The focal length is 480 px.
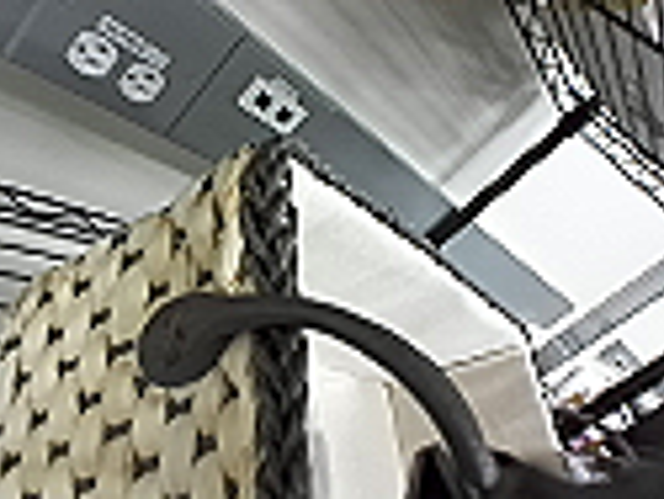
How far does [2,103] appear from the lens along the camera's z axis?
419 mm

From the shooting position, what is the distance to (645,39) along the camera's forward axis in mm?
327

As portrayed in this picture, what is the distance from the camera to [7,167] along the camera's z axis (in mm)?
459

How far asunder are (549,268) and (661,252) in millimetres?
563

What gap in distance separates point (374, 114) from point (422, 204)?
0.162 m

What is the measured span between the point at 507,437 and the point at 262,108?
14.84 inches

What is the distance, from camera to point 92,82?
15.30 inches

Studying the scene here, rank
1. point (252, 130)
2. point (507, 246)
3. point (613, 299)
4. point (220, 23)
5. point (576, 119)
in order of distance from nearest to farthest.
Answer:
point (220, 23), point (252, 130), point (576, 119), point (507, 246), point (613, 299)

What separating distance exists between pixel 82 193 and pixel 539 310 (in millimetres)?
1114

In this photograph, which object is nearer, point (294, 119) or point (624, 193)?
point (294, 119)

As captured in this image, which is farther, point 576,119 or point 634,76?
point 576,119

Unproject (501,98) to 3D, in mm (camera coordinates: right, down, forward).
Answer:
(238, -212, 656)

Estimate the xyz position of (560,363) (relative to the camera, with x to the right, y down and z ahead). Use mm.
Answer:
(994, 497, 1989)

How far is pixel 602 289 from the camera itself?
1427 millimetres

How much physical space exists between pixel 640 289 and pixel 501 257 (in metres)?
1.168

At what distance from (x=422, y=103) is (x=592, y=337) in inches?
68.70

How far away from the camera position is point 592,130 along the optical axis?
0.708 m

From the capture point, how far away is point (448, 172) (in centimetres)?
73.0

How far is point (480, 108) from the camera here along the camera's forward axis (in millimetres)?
656

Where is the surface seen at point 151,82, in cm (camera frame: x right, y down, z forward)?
(-14.8, -13.8, 40.8)

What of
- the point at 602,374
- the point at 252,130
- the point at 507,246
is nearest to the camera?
the point at 252,130

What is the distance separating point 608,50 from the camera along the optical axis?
1.402ft
